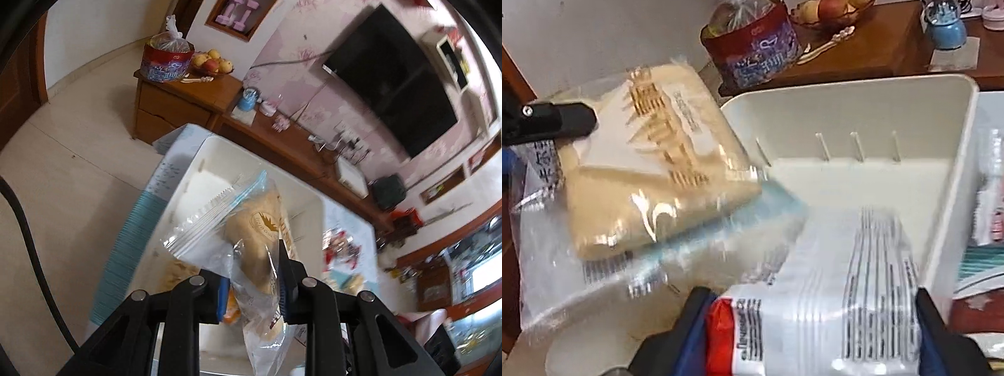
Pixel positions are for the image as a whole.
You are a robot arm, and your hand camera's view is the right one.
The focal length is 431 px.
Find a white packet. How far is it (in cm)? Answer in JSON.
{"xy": [829, 319], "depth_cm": 10.2}
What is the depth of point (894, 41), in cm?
98.6
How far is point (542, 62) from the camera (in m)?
1.595
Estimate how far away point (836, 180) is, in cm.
41.0
